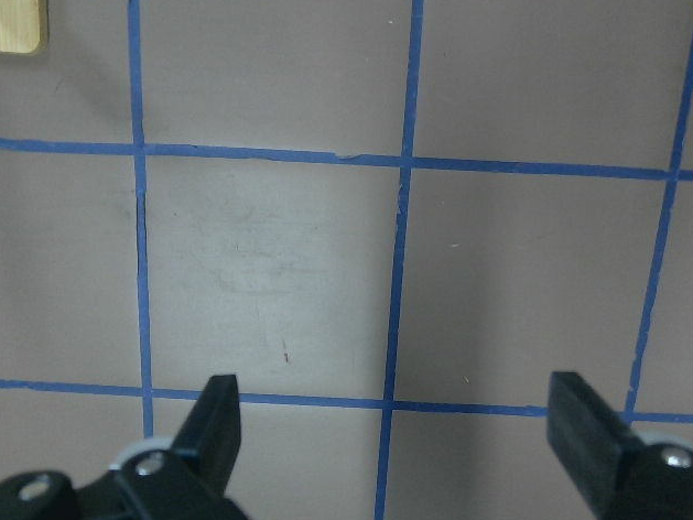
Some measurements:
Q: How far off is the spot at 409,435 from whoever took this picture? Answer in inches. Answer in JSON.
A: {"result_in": 20.2}
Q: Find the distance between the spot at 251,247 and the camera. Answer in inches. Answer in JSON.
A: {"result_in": 18.8}
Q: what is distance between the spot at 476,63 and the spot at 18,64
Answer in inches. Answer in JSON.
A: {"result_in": 15.5}
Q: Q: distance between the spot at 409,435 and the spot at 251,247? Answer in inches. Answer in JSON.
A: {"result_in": 9.6}
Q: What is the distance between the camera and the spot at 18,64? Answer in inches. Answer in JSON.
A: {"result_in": 17.6}
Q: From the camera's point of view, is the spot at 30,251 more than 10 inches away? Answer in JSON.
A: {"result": true}
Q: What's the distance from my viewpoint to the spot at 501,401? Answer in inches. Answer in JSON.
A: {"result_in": 19.8}
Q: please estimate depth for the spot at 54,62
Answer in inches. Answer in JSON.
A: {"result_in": 17.6}
